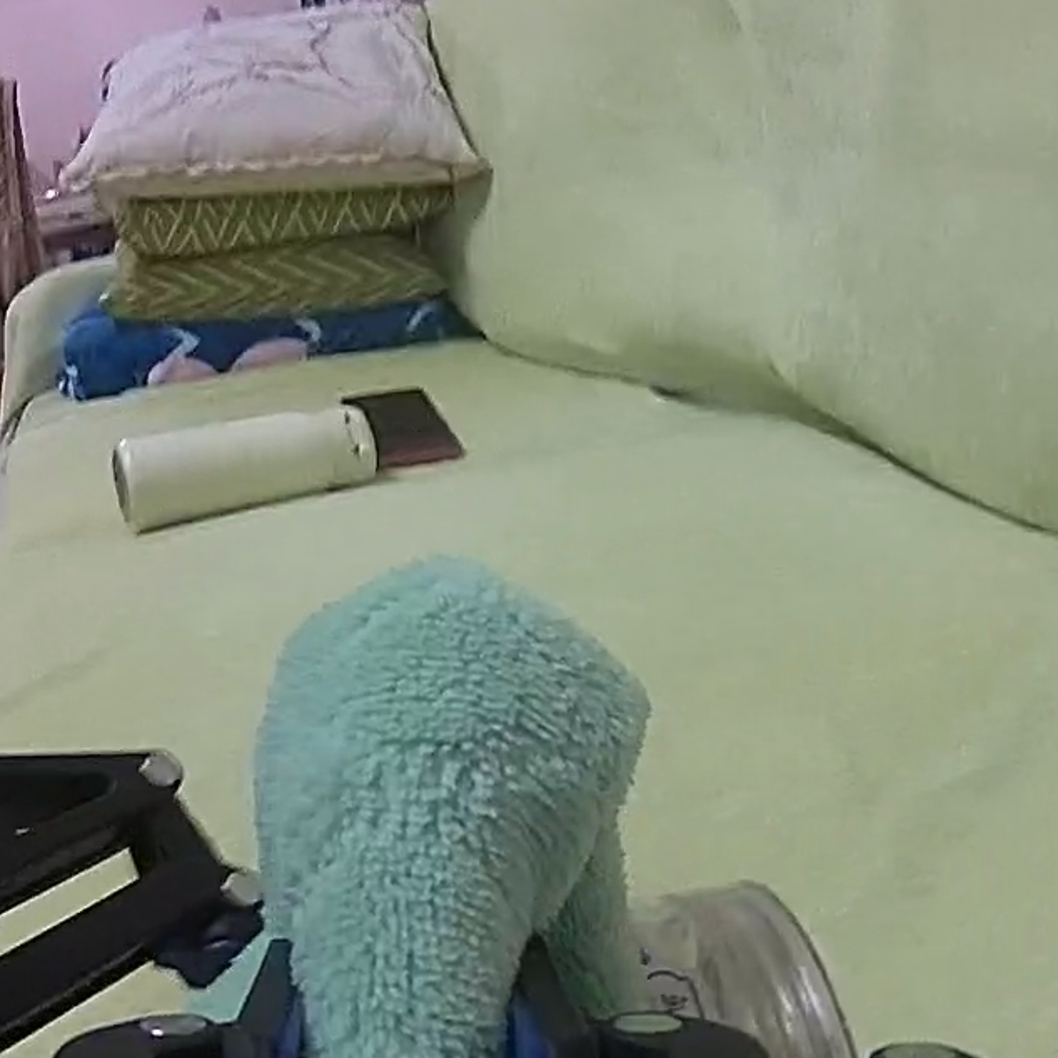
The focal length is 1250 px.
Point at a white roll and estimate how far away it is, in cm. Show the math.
Pixel: (226, 466)
Opposite edges: (117, 489), (373, 438)
Apparent size = √((373 − 117)² + (489 − 438)²) = 261 px
Real size ≈ 18.3 cm
Distance = focal length × real size / apparent size = 1250 × 18.3 / 261 = 87.6 cm
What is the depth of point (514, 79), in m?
1.204
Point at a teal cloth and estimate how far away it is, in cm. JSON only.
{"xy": [448, 738], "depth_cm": 11.6}
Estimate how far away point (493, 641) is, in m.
0.123
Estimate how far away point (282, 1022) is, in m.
0.101
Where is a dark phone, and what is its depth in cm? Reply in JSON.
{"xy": [411, 436], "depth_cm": 95.2}
